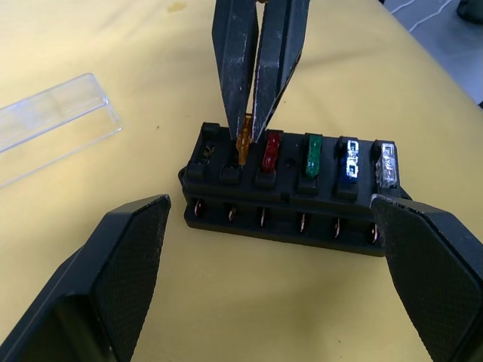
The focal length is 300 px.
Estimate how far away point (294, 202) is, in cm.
12.2
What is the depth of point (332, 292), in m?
0.123
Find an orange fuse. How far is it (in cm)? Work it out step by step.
Location: (244, 141)
Endpoints: (242, 165), (245, 113)
Apparent span = √((245 − 242)² + (165 − 113)²) = 52 px
Actual span ≈ 2.2 cm
Depth = focal length × actual span ÷ apparent span = 300 × 2.2 ÷ 52 = 12.7 cm
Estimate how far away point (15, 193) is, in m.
0.165
